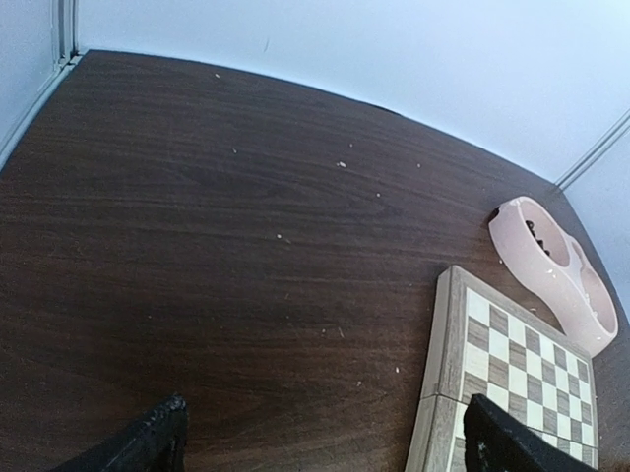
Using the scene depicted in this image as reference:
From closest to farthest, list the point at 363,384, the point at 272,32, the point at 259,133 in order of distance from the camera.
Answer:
the point at 363,384, the point at 259,133, the point at 272,32

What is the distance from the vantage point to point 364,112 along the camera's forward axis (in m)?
0.485

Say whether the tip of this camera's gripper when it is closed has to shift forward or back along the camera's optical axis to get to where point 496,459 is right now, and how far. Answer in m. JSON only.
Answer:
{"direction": "back", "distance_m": 0.023}

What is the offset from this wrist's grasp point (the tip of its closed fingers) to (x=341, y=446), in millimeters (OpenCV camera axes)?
(11, 89, 111)

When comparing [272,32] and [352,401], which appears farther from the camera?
[272,32]

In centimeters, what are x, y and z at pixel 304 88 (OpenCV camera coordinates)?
(-2.9, -23.7, 45.9)

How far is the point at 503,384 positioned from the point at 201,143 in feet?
1.244

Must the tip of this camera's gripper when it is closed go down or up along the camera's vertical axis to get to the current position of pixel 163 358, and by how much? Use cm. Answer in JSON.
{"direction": "down", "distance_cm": 2.1}

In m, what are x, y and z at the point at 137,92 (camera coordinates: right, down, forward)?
(-0.219, -0.180, 0.319)

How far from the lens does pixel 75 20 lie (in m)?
0.305

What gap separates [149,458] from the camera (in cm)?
6.8

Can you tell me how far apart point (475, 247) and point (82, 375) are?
0.435 metres

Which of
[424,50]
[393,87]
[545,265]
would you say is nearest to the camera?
[545,265]

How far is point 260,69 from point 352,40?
0.488 ft

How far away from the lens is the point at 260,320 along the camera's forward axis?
0.777 ft

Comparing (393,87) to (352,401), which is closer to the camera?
(352,401)

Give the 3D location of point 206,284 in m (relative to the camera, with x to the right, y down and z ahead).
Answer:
(-0.088, 0.029, 0.235)

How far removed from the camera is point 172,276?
0.744 ft

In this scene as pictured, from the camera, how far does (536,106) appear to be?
1.886ft

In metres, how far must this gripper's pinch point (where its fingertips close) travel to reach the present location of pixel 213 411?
0.130

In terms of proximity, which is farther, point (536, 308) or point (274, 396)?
point (536, 308)

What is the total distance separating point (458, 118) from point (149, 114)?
1.792 ft

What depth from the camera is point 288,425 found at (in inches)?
7.91

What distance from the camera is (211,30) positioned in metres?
0.390

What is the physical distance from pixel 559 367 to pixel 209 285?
1.276 feet

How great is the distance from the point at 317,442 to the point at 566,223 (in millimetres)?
738

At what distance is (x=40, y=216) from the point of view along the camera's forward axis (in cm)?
20.0
